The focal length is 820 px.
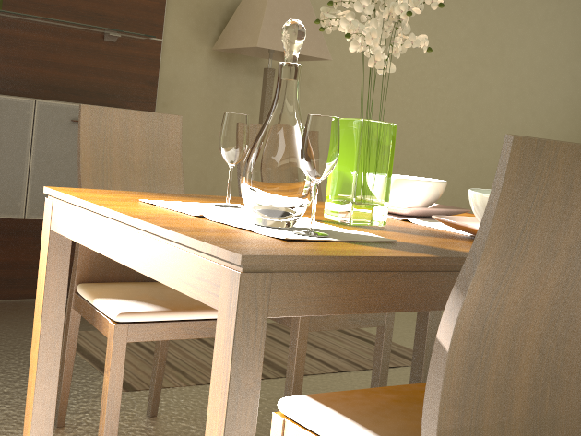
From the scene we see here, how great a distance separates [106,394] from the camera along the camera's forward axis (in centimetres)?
221

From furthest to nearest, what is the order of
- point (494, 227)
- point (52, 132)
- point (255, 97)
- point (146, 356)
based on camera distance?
point (255, 97) > point (52, 132) > point (146, 356) > point (494, 227)

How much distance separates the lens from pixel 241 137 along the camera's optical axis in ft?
6.47

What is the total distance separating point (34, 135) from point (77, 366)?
119 cm

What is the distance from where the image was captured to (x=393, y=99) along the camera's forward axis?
5.53 m

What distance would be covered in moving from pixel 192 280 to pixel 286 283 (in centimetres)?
18

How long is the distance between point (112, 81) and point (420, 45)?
274 cm

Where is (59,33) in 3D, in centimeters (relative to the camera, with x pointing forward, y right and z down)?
(417, -119, -95)

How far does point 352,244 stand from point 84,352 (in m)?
2.19

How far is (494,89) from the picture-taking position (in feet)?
19.9

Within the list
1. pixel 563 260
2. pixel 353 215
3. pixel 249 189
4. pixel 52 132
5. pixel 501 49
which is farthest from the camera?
pixel 501 49

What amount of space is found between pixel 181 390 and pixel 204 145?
78.4 inches

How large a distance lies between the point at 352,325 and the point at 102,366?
1.15m

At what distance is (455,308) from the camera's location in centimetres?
126

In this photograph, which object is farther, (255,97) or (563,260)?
(255,97)

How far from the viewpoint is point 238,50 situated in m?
4.73

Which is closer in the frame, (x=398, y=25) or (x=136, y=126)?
(x=136, y=126)

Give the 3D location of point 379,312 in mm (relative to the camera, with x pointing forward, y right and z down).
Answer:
(1457, 157, 165)

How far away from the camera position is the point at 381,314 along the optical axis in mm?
2735

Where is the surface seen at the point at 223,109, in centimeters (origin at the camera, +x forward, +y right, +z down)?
(481, -40, -64)

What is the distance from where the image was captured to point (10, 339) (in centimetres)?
352

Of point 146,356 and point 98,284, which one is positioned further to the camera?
point 146,356

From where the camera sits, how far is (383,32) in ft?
6.35
